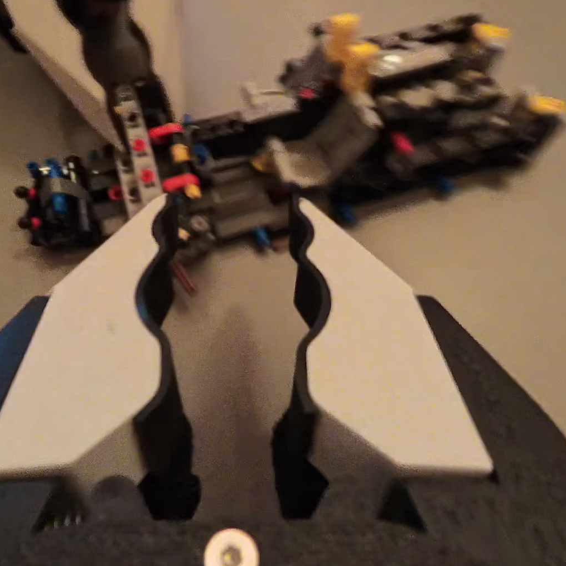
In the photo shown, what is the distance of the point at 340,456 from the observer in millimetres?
72

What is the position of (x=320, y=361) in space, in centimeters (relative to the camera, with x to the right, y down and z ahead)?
(0.6, 1.3, 8.1)

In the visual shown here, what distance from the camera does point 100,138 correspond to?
8.67 inches

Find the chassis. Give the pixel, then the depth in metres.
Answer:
[400, 109], 0.176 metres

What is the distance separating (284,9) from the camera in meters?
0.263

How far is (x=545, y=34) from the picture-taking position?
25.9 cm

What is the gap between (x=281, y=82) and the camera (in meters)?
0.216

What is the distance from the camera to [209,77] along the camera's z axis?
239mm

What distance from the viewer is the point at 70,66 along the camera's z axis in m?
0.170

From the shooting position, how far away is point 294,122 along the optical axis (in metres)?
0.190

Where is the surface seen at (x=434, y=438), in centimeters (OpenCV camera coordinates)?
(2.2, 2.2, 7.1)
